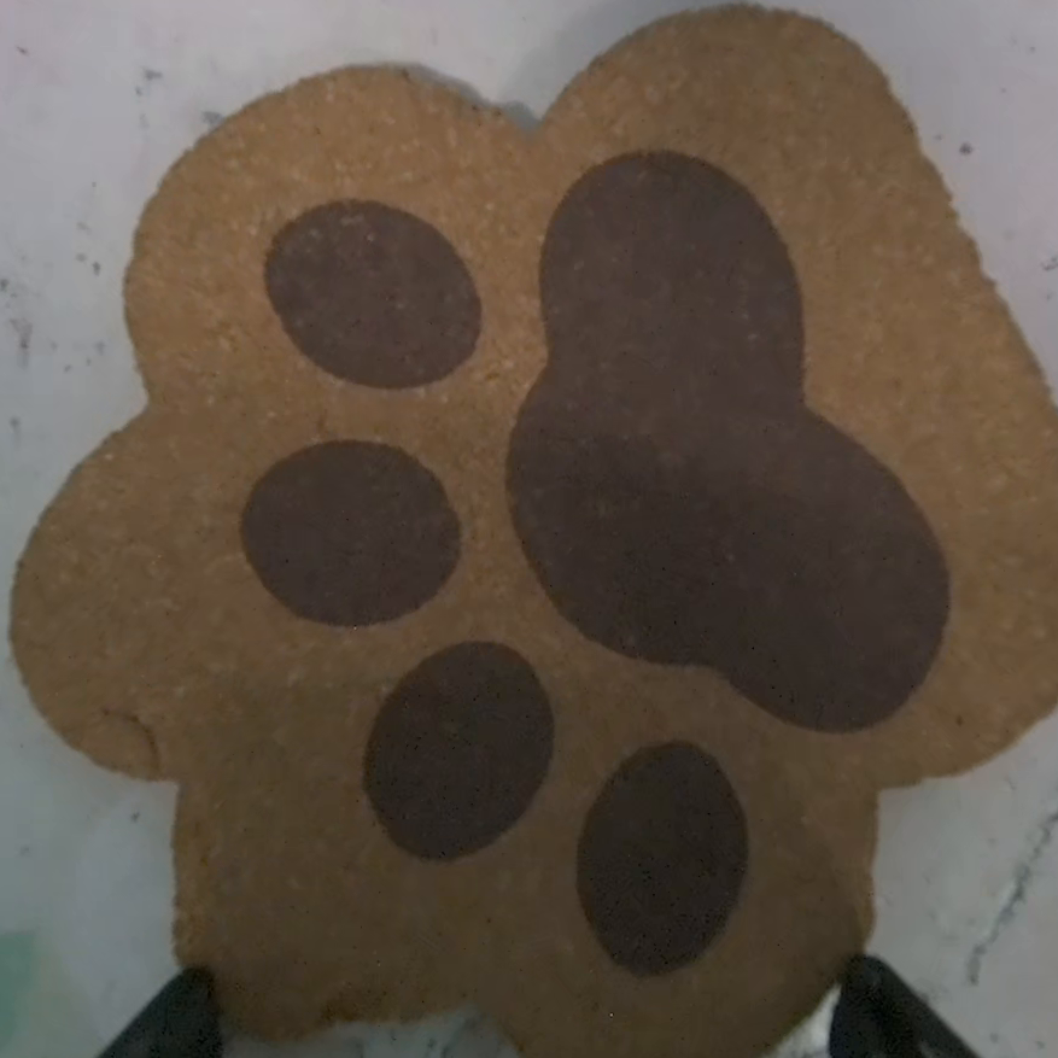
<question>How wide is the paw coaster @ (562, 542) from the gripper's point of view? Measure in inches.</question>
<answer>Maybe 4.5 inches.</answer>
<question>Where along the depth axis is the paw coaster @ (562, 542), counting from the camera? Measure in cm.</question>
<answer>It's about 9.2 centimeters away.</answer>
